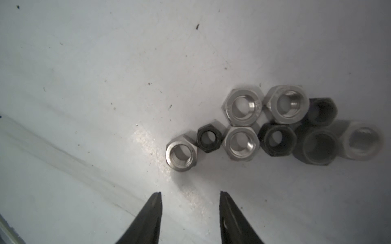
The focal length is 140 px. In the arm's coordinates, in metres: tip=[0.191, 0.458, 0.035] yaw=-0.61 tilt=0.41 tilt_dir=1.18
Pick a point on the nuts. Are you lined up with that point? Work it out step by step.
Nuts: at (241, 143)
Going straight down, the gripper lands at: (195, 187)
Gap right in the picture ≈ 0.035 m
Gap up in the picture ≈ 0.035 m
Picture right, in the arm's axes = (cos(yaw), sin(yaw)) = (cos(-0.61), sin(-0.61)) = (0.820, -0.573)
Picture up, in the arm's axes = (-sin(yaw), cos(yaw)) = (0.573, 0.820)
Move = gap right × picture right + gap up × picture up = 0.035 × (0.820, -0.573) + 0.035 × (0.573, 0.820) = (0.049, 0.009) m
Target = tip + move = (0.191, 0.458) + (0.049, 0.009) = (0.240, 0.467) m
Distance to move = √(0.049² + 0.009²) = 0.050 m
Lined up (within 0.02 m)? 0.050 ≥ 0.02, so no
